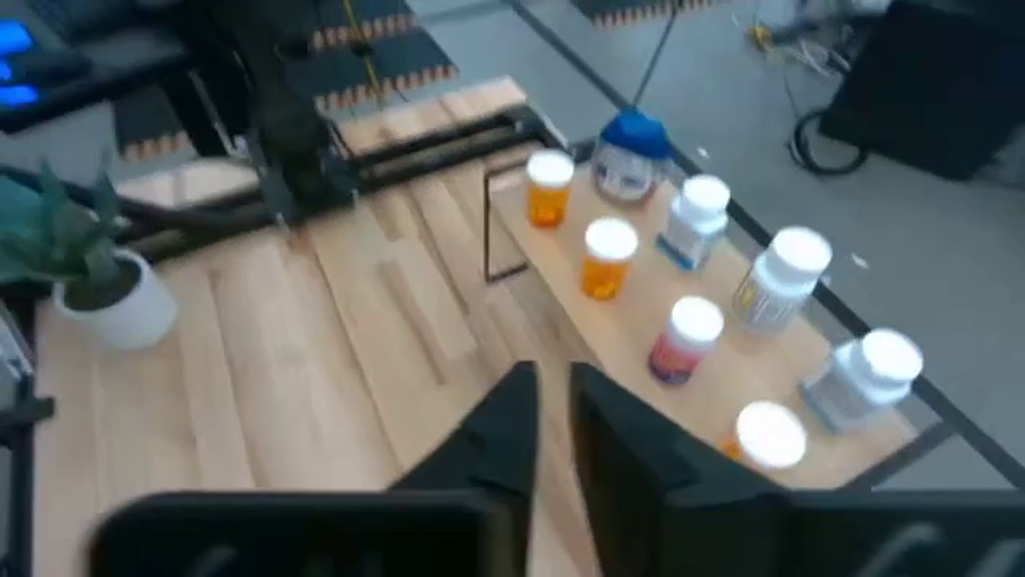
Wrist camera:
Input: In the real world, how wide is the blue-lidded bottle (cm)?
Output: approx. 7.0 cm
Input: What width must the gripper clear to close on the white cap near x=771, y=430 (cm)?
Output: approx. 4.7 cm
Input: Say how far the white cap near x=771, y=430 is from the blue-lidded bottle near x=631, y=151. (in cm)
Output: approx. 28.3 cm
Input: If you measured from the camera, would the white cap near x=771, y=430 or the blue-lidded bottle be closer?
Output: the white cap
